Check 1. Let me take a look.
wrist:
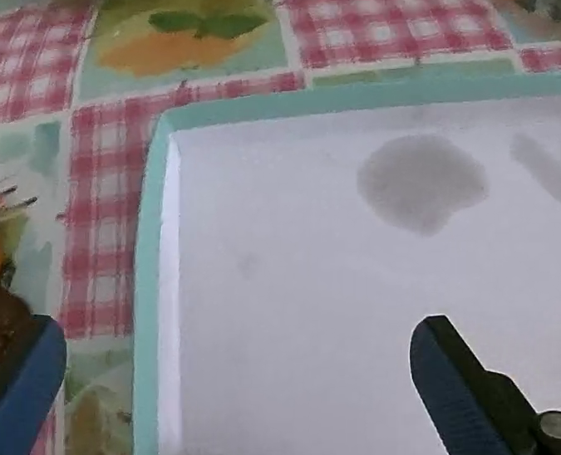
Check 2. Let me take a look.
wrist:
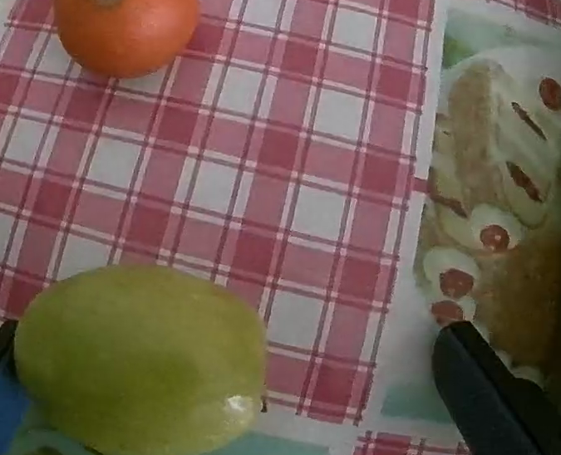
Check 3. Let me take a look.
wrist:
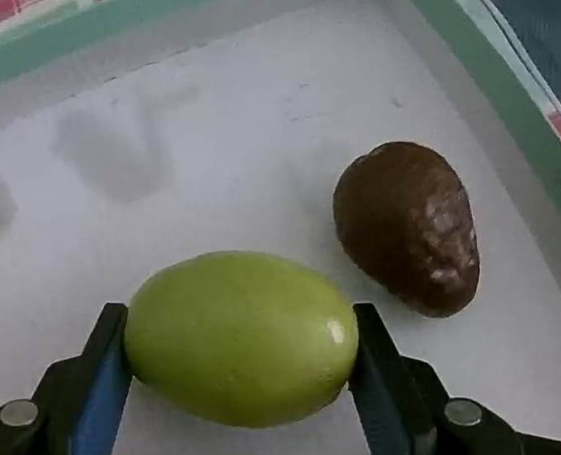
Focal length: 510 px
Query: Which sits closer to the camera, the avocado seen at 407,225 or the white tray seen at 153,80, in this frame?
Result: the avocado
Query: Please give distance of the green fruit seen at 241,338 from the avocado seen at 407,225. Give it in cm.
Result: about 4.5 cm
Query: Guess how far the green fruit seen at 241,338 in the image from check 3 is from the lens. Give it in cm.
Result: about 9.5 cm
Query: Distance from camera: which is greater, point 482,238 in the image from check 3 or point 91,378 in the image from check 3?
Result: point 482,238 in the image from check 3
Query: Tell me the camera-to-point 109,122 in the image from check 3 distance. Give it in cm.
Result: about 15.0 cm
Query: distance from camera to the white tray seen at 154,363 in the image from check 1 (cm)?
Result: about 16.9 cm
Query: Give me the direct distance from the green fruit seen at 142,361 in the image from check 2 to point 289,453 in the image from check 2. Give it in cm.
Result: about 5.0 cm
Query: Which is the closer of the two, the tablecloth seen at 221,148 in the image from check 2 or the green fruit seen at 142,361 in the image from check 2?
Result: the green fruit
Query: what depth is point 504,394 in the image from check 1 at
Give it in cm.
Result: about 8.3 cm
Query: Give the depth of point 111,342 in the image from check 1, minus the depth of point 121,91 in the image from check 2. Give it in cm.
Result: 7.1 cm
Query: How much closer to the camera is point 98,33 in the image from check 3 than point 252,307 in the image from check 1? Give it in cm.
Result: 5.4 cm
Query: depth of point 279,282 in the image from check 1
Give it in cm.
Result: about 20.1 cm
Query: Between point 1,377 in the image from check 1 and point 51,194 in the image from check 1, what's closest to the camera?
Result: point 1,377 in the image from check 1
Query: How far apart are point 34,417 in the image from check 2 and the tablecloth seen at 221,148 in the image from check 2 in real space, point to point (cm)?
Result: about 8.2 cm
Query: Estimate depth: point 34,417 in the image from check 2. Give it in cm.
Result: about 10.8 cm
